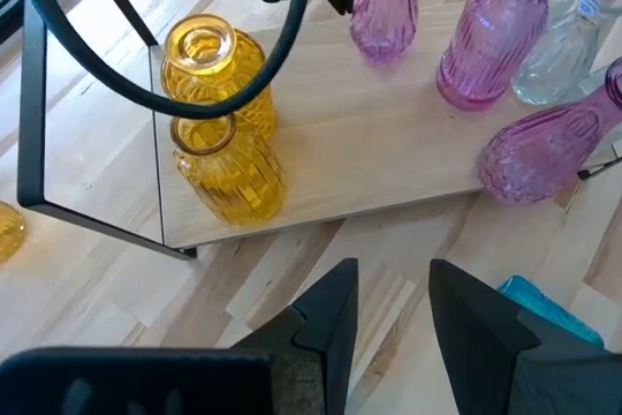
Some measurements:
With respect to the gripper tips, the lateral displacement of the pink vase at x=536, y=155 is eleven centimetres to the right.
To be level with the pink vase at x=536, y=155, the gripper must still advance seventeen centimetres.
